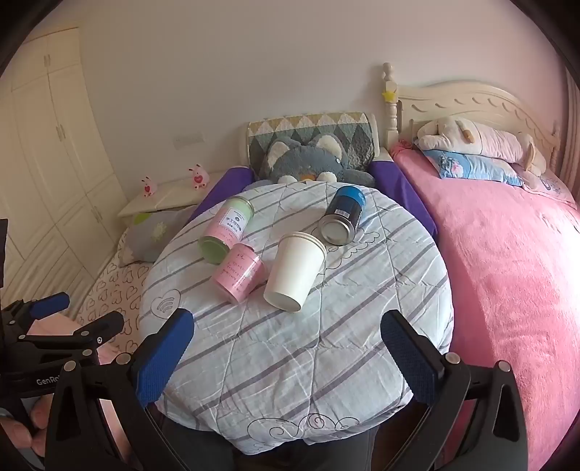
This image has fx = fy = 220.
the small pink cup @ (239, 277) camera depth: 29.6 cm
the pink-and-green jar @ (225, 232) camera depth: 36.9 cm
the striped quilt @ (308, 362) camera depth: 23.7 cm
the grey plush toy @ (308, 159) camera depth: 97.3 cm
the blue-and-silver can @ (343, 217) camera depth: 34.3 cm
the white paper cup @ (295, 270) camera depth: 28.5 cm
